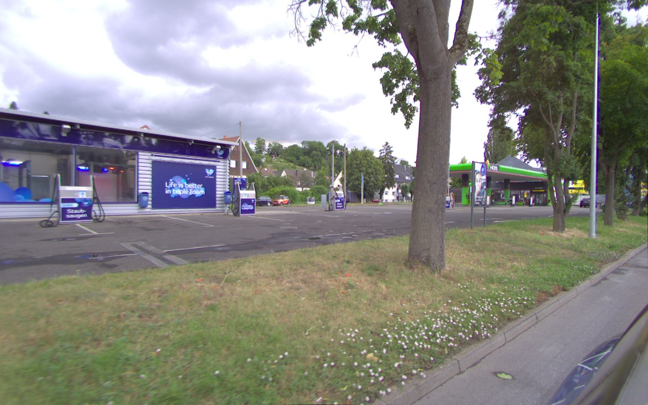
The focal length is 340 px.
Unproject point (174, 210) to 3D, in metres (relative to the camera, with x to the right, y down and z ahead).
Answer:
(-7.62, 0.62, 17.56)

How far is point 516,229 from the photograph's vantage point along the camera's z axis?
11209 mm

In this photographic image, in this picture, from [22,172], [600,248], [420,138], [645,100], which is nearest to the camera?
[420,138]

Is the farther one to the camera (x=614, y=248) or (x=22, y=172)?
(x=22, y=172)

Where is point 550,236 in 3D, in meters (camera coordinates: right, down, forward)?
(6.75, 1.07, 9.79)

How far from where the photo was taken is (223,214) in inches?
772

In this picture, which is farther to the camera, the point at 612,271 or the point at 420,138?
the point at 612,271

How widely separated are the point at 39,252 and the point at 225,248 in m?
3.90

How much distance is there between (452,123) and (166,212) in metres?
15.7

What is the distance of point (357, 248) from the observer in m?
6.96

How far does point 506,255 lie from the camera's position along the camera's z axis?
7.35 metres

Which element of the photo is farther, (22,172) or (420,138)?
(22,172)

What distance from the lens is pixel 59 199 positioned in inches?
488

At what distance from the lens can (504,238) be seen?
9.32 m

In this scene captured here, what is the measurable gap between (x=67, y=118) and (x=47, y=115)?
24.9 inches

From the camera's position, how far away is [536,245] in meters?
8.76

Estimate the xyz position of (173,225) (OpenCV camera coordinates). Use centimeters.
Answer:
(-582, 103, 1336)

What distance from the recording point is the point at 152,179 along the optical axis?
16.8 metres

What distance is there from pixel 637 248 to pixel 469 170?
3677 centimetres

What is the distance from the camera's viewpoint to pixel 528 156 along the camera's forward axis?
20.1 meters

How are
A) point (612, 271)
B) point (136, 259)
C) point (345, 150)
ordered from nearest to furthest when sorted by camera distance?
point (136, 259) < point (612, 271) < point (345, 150)

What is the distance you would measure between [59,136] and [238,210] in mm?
8252

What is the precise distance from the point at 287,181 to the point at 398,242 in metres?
72.0
